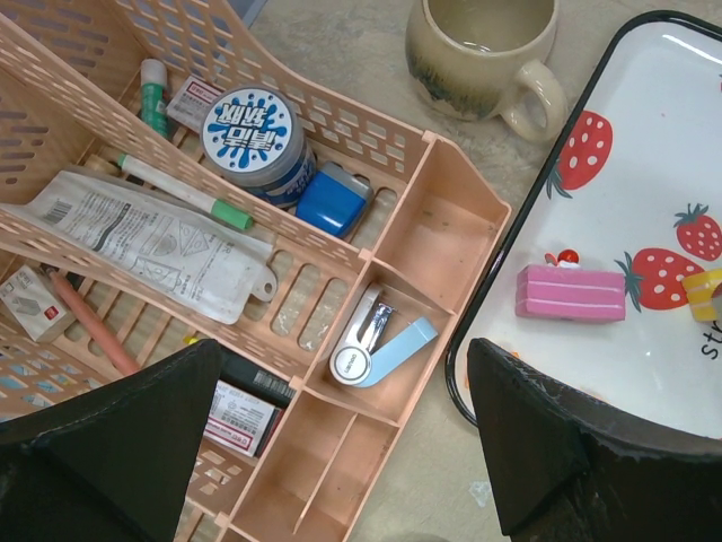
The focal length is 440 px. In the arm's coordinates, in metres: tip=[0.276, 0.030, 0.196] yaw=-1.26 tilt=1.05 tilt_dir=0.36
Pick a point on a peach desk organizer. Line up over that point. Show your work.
Peach desk organizer: pixel (424, 242)
Spot straight below the gripper: (365, 359)
Error right in the image ≈ 0.042 m
Error up in the image ≈ 0.088 m
Image right, in the arm's axes = (cos(yaw), sin(yaw)) = (cos(-1.26), sin(-1.26)) = (0.306, -0.952)
Image up, in the arm's axes = (-sin(yaw), cos(yaw)) = (0.952, 0.306)
Move = error right · image right + error up · image up = 0.042 · (0.306, -0.952) + 0.088 · (0.952, 0.306) = (0.097, -0.013) m
New position = tip + move = (0.276, 0.030) + (0.097, -0.013) = (0.373, 0.017) m
Length of the move = √(0.097² + (-0.013)²) = 0.098 m
Lined up before the move (within 0.02 m)? 0.098 ≥ 0.02, so no
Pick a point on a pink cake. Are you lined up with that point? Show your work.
Pink cake: pixel (549, 293)
Spot straight below the gripper: (365, 359)
Error right in the image ≈ 0.123 m
Error up in the image ≈ 0.044 m
Image right, in the arm's axes = (cos(yaw), sin(yaw)) = (cos(-1.26), sin(-1.26)) = (0.306, -0.952)
Image up, in the arm's axes = (-sin(yaw), cos(yaw)) = (0.952, 0.306)
Move = error right · image right + error up · image up = 0.123 · (0.306, -0.952) + 0.044 · (0.952, 0.306) = (0.080, -0.104) m
New position = tip + move = (0.276, 0.030) + (0.080, -0.104) = (0.356, -0.074) m
Length of the move = √(0.080² + (-0.104)²) = 0.131 m
Lined up (within 0.02 m)? 0.131 ≥ 0.02, so no
